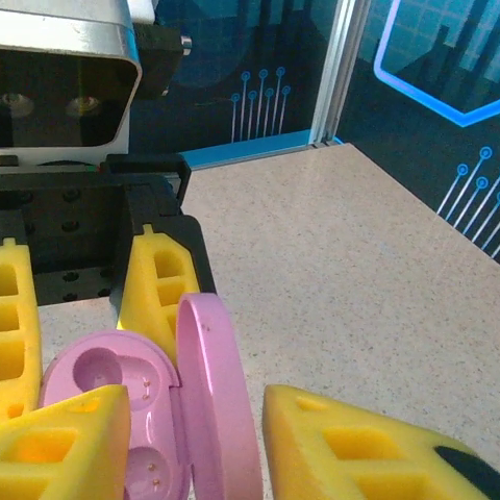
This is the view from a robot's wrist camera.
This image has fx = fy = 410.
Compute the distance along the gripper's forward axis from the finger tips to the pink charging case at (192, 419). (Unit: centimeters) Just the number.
1.0

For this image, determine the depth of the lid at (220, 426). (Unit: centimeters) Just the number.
7.8

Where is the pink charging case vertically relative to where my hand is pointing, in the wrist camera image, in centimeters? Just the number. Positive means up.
-1.5

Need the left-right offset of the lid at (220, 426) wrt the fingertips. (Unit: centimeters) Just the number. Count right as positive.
0.4

